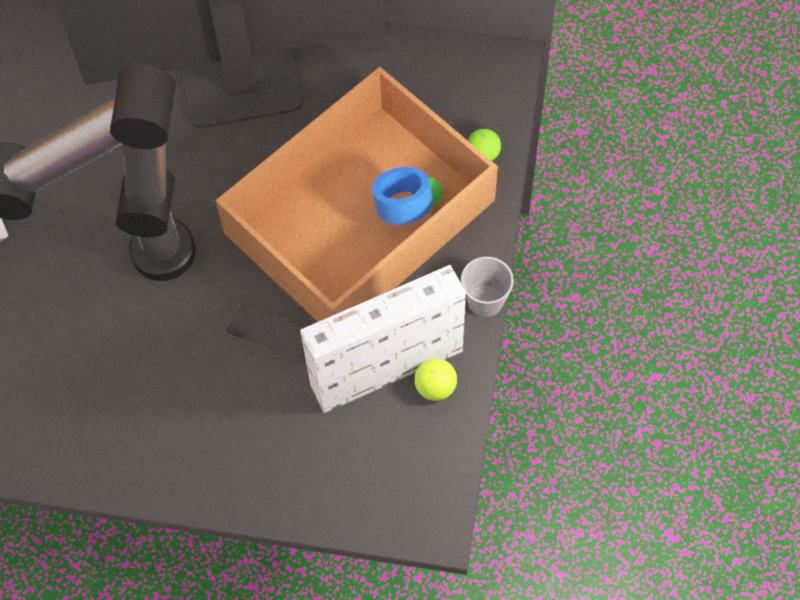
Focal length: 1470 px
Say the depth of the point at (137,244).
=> Judging by eye, the point at (137,244) is 2.63 m from the camera.
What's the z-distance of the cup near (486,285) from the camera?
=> From the lens, the cup near (486,285) is about 2.62 m away.
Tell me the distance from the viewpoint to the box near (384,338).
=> The distance from the camera to the box near (384,338) is 2.37 m.
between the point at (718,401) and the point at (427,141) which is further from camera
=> Out of the point at (718,401) and the point at (427,141), the one further from the camera is the point at (718,401).
